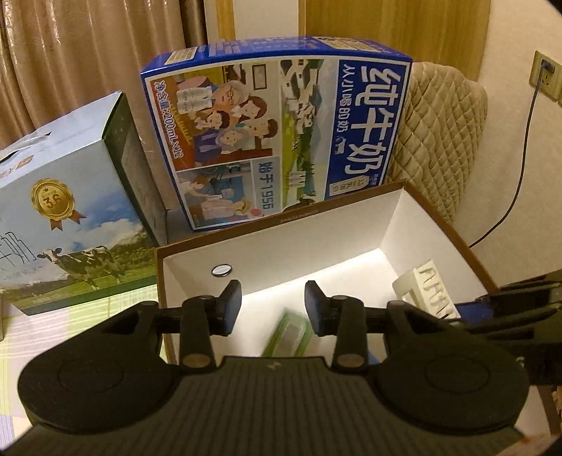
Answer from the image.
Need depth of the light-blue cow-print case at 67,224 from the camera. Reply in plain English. The camera is separated from the light-blue cow-print case at 67,224 by 189 millimetres.
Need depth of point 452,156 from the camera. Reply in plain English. The camera is separated from point 452,156 by 475 millimetres.
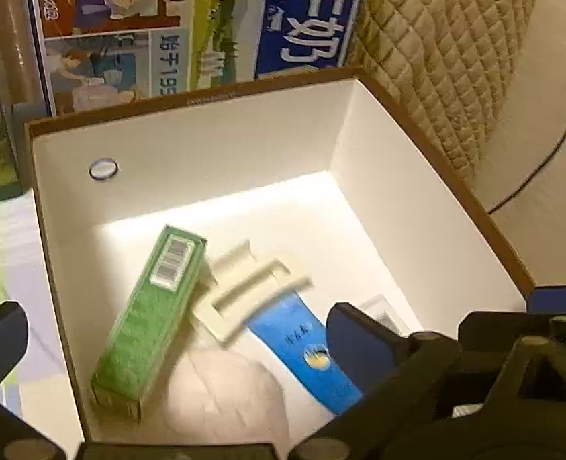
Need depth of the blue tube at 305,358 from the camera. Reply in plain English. The camera is separated from the blue tube at 305,358 by 332 millimetres.
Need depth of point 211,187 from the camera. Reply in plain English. The camera is separated from point 211,187 by 390 millimetres.
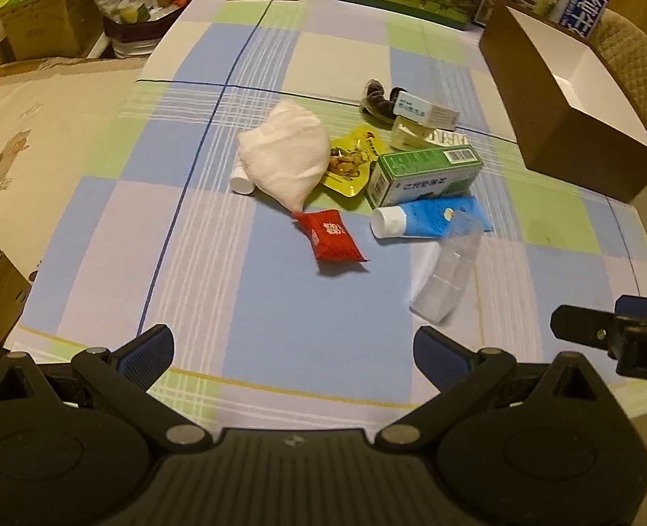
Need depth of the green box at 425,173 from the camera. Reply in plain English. The camera is separated from the green box at 425,173 by 316 millimetres.
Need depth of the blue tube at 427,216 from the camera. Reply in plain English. The camera is separated from the blue tube at 427,216 by 343 millimetres.
